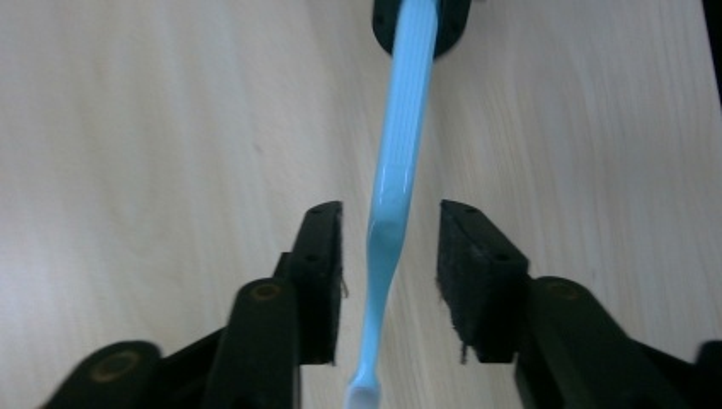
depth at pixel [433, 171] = 15.6cm
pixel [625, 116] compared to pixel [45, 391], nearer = pixel [625, 116]
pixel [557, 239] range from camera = 15.4cm
